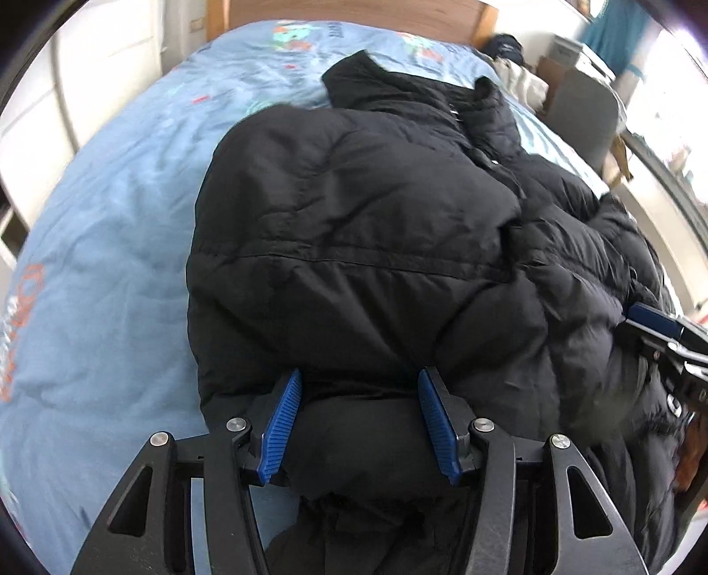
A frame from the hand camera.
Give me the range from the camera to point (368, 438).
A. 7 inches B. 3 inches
B
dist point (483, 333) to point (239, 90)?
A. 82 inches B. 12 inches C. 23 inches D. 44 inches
C
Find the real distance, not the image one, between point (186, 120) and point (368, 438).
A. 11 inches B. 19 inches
B
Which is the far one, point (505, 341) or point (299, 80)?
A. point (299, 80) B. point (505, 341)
A
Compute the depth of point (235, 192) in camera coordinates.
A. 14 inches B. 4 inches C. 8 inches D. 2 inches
B
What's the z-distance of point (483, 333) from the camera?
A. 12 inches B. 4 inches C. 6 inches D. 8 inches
B
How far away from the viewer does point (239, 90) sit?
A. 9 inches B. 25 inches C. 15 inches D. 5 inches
C
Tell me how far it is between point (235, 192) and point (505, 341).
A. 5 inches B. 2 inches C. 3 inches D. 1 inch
A
